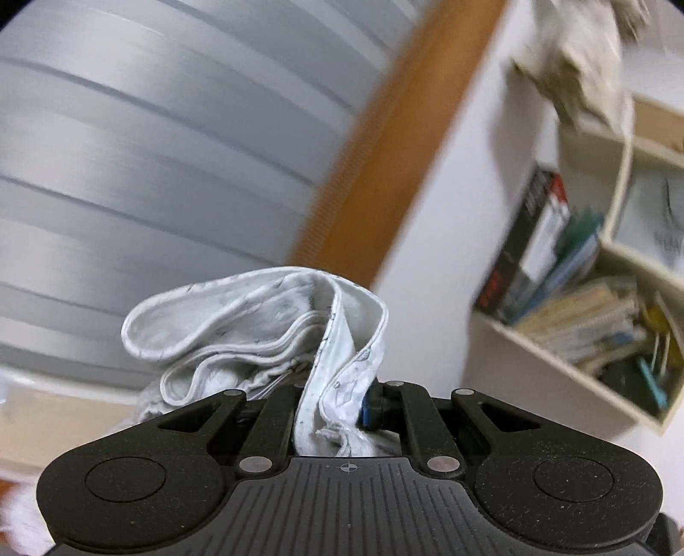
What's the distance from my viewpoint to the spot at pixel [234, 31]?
25 centimetres
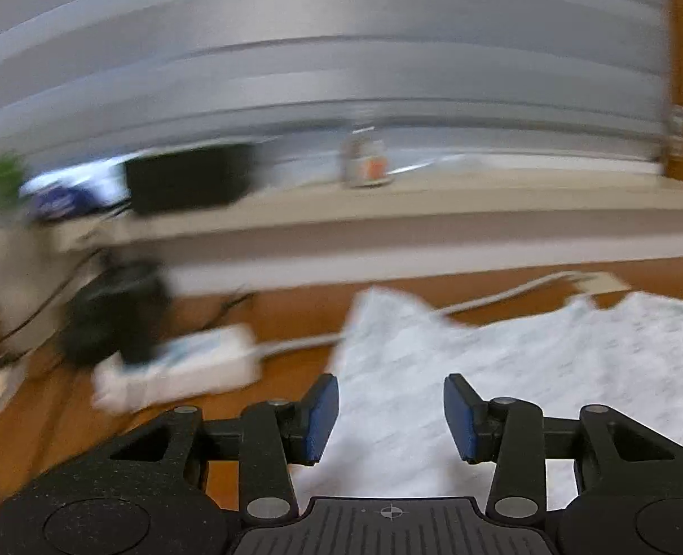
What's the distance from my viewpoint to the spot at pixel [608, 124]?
49 centimetres
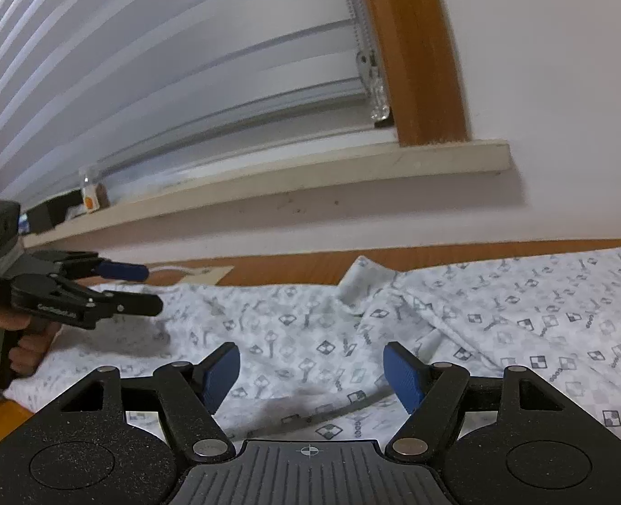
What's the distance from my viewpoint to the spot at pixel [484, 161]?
28 centimetres
